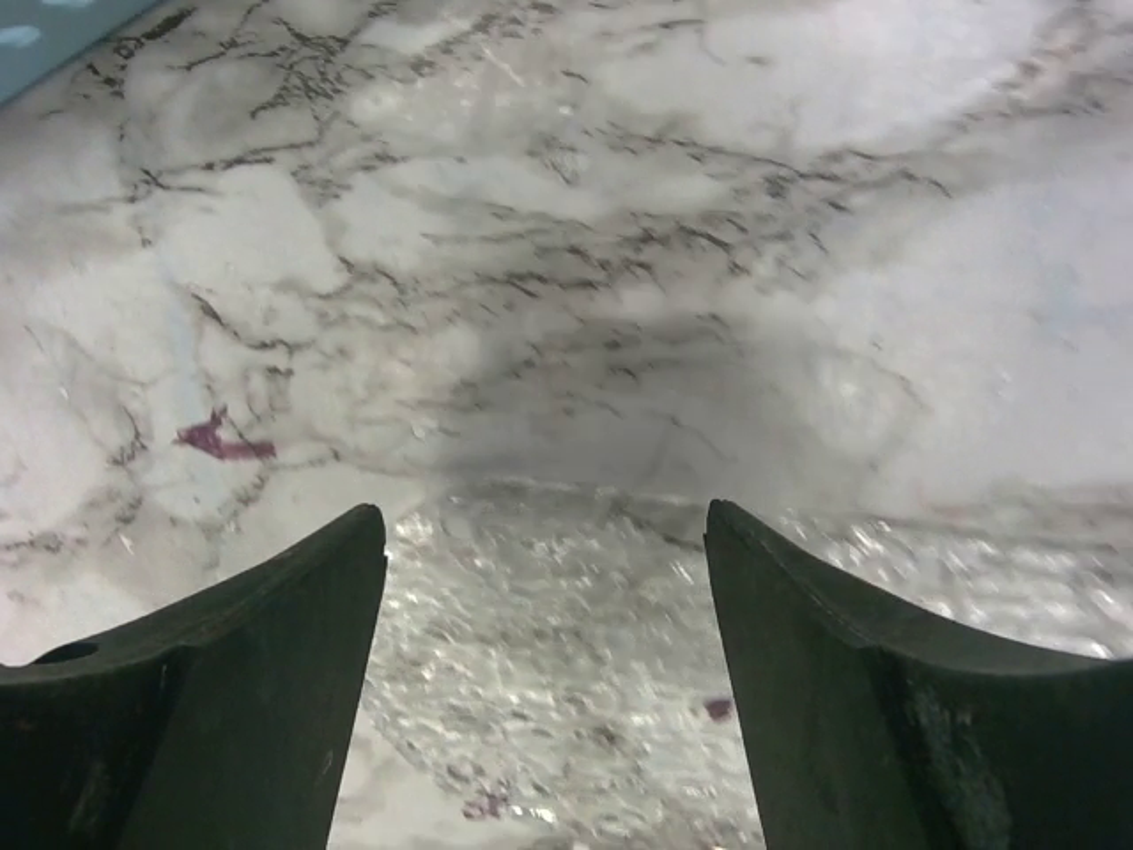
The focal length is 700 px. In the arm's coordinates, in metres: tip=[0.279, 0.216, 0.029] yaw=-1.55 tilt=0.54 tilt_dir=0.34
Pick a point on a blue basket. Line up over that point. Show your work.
Blue basket: at (45, 34)
Spot straight below the gripper: (561, 486)
Gap right in the picture ≈ -0.105 m
Gap up in the picture ≈ 0.099 m
Picture right, in the arm's axes = (cos(yaw), sin(yaw)) = (cos(-1.55), sin(-1.55)) = (0.021, -1.000)
Picture up, in the arm's axes = (-sin(yaw), cos(yaw)) = (1.000, 0.021)
Move = gap right × picture right + gap up × picture up = -0.105 × (0.021, -1.000) + 0.099 × (1.000, 0.021) = (0.097, 0.107) m
New position = tip + move = (0.279, 0.216) + (0.097, 0.107) = (0.376, 0.323) m
Distance to move = √(0.097² + 0.107²) = 0.144 m
Lined up before moving (within 0.02 m)? 0.144 ≥ 0.02, so no
